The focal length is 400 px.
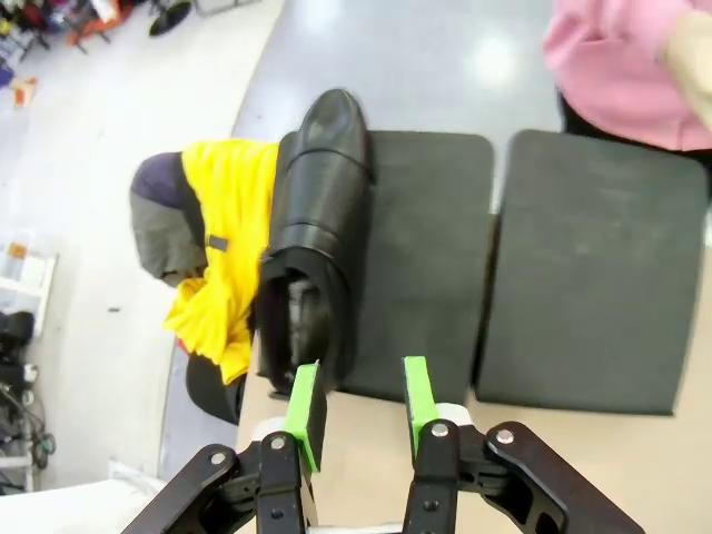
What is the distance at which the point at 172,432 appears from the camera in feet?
4.866

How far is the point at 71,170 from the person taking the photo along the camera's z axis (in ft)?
6.776

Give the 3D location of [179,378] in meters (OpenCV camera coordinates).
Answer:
(-0.739, 0.438, 1.530)

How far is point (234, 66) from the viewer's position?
6.031ft

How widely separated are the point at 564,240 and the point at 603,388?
0.144 metres

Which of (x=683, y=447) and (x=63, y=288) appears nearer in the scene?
(x=683, y=447)

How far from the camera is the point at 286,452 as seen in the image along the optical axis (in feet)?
0.310

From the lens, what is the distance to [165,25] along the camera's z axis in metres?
2.149

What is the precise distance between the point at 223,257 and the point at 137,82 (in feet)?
6.662

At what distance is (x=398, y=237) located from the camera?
0.360 m

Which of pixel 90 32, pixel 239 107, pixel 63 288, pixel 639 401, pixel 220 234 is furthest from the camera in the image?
pixel 90 32

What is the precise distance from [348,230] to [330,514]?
1.085 ft

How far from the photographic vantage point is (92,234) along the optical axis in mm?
1872

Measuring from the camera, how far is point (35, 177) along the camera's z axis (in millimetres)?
2211

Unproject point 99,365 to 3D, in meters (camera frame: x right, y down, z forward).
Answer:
(-1.277, 0.456, 1.681)

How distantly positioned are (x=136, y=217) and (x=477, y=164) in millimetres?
767

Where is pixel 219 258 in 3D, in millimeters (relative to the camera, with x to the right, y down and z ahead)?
(-287, -31, 809)

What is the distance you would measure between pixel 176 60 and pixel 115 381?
1817 millimetres

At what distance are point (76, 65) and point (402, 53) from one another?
2801 millimetres

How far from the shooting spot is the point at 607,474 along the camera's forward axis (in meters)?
0.346

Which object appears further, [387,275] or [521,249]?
[387,275]

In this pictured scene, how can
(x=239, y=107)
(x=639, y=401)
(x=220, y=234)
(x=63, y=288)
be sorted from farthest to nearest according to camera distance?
(x=63, y=288), (x=239, y=107), (x=220, y=234), (x=639, y=401)

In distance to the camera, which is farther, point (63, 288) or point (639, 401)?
point (63, 288)
